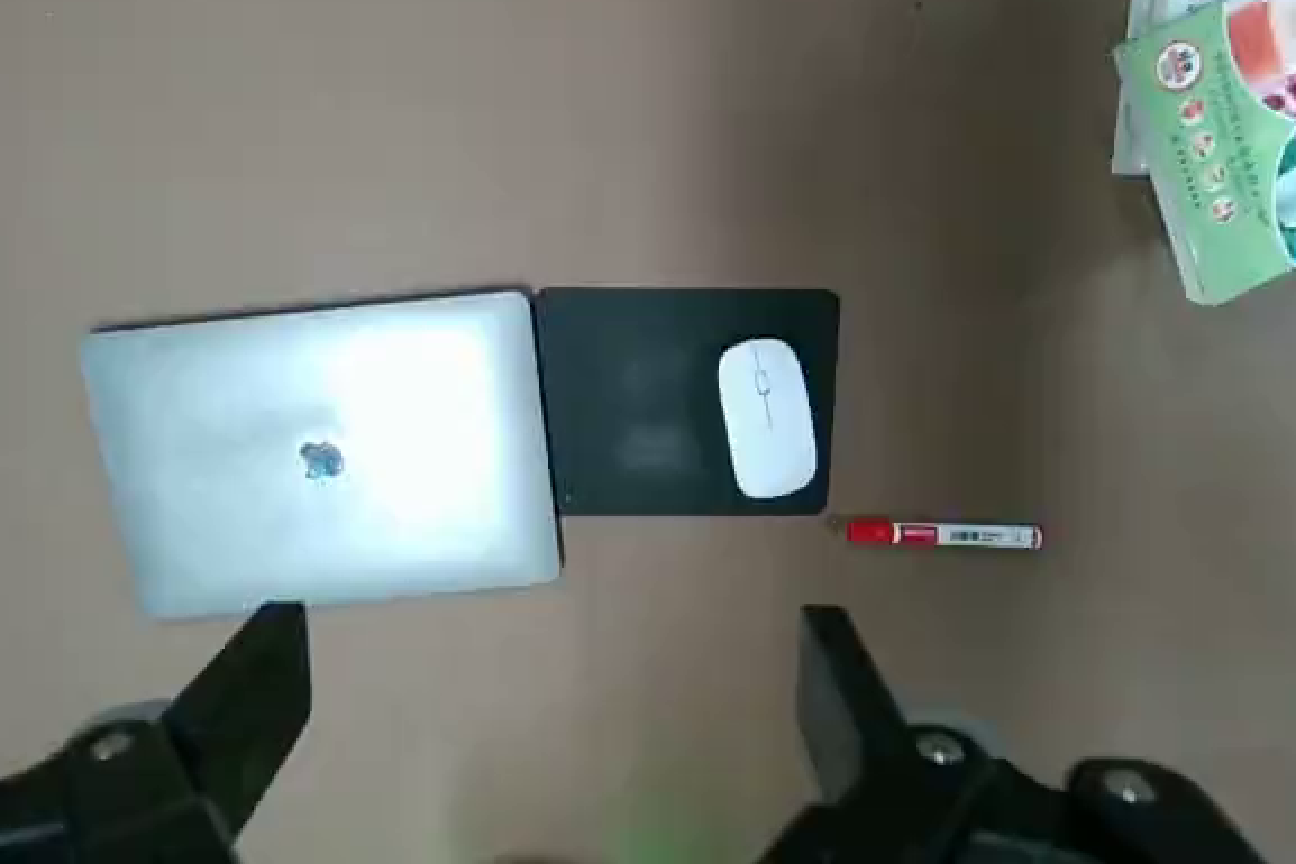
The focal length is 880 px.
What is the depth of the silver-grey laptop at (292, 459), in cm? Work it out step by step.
Real span ~ 30.4 cm
Edge pixels: (109, 478), (545, 435)
Span in the image = sqrt((545 - 109)**2 + (478 - 435)**2) = 438 px
Distance from the camera = focal length * real span / span in the image = 880 * 30.4 / 438 = 61.1 cm
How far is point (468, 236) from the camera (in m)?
0.58
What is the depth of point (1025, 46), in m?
0.56
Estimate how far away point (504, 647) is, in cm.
64.1
